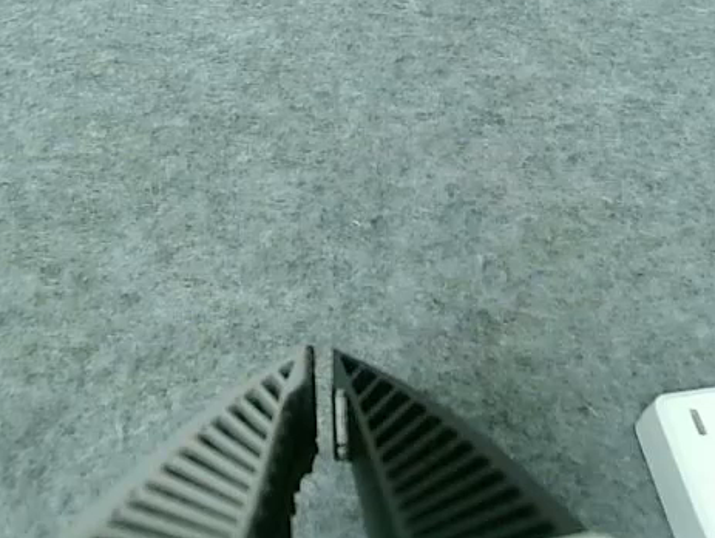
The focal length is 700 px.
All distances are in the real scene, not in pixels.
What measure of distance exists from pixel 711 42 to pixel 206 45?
188 millimetres

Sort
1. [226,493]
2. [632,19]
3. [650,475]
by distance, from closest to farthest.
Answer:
[226,493], [650,475], [632,19]

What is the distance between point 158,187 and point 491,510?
172 millimetres

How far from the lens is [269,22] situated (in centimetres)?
26.3

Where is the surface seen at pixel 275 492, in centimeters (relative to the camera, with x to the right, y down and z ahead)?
(-1.1, 3.1, 9.9)

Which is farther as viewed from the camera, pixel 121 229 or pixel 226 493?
pixel 121 229

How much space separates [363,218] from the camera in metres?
0.226

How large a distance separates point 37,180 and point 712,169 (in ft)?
0.731

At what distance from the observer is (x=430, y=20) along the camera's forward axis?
264 millimetres

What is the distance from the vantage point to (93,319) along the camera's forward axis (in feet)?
0.688

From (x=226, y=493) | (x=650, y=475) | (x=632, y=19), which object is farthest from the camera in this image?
(x=632, y=19)

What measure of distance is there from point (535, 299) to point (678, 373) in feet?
0.149

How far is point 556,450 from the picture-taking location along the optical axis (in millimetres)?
193

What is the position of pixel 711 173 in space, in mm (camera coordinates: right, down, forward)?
(119, -32, 232)

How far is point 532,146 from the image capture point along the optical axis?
9.37 inches

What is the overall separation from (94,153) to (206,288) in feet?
0.206

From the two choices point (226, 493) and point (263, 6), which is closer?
point (226, 493)

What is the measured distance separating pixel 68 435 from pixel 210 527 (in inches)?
4.94

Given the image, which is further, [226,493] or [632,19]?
[632,19]

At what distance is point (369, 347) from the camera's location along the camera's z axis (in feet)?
0.674

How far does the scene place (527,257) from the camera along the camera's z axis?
0.218 m

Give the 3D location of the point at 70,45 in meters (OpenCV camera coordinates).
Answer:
(-0.104, -0.081, 0.255)

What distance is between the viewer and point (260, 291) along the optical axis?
21.4cm
